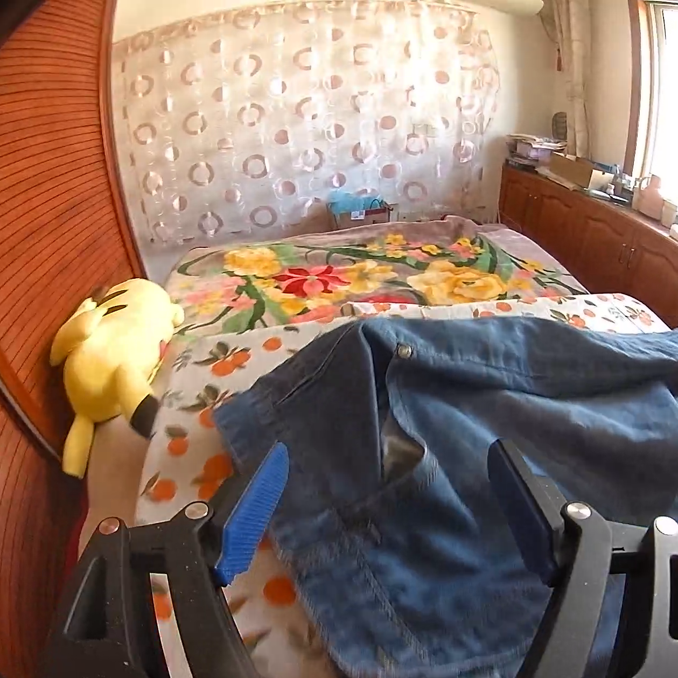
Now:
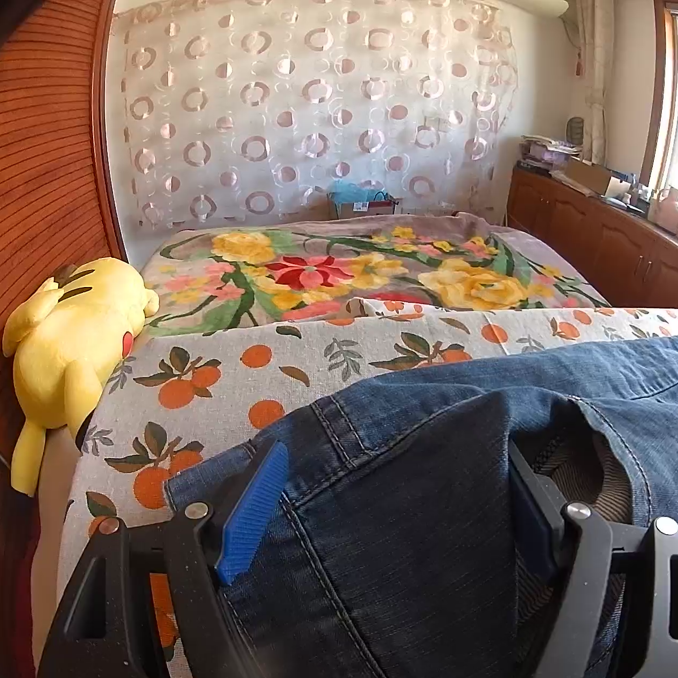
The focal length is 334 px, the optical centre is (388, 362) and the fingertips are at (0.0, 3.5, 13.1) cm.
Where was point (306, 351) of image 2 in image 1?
[301, 342]
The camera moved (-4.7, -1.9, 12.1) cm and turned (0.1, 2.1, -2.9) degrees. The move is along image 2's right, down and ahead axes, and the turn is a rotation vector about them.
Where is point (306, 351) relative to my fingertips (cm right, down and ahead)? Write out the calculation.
In image 1: (301, 342)
Lens distortion: too large to triangulate
Depth by eye ≈ 20.7 cm
Right of the camera = (x − centre x) × depth / focal length = (306 − 388) × 20.7 / 334 = -5.1 cm
Down from the camera = (y − centre y) × depth / focal length = (351 − 362) × 20.7 / 334 = -0.7 cm
From the fingertips = (right, down, depth) − fingertips = (-5.1, -0.7, 20.7) − (0.0, 3.5, 13.1) = (-5.1, -4.2, 7.6) cm
Would the fingertips close on that exact spot? no
